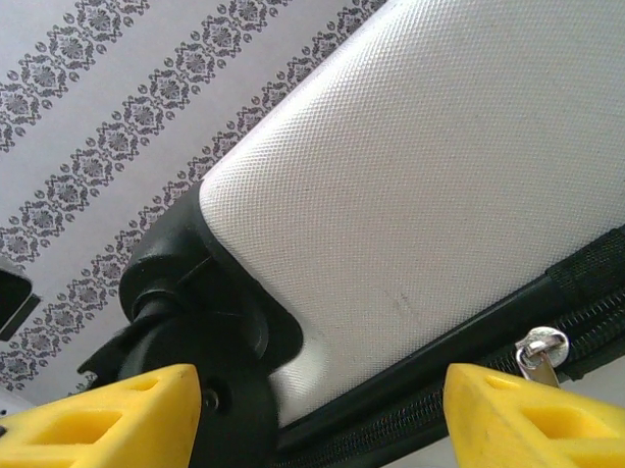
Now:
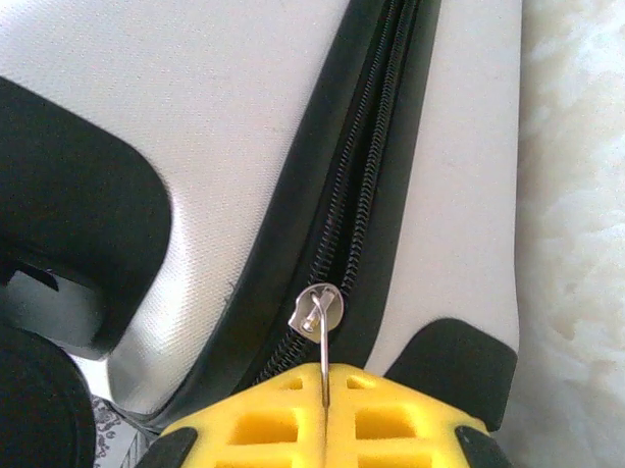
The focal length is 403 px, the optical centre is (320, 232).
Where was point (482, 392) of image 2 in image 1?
out of view
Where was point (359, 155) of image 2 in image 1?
out of view
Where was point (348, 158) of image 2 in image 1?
out of view
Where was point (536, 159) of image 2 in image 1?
out of view
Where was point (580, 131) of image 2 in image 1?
out of view
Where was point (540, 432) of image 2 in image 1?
out of view
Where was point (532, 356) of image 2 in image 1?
out of view
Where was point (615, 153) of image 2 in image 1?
out of view
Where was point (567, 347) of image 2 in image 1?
out of view
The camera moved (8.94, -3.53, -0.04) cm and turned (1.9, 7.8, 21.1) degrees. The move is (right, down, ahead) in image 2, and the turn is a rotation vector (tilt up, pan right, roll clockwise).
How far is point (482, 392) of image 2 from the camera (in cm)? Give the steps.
Match in image 1: out of view, so can't triangulate
Estimated depth ≈ 14.6 cm
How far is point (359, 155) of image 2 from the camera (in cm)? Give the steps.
Match in image 1: out of view, so can't triangulate
Estimated depth ≈ 13.0 cm
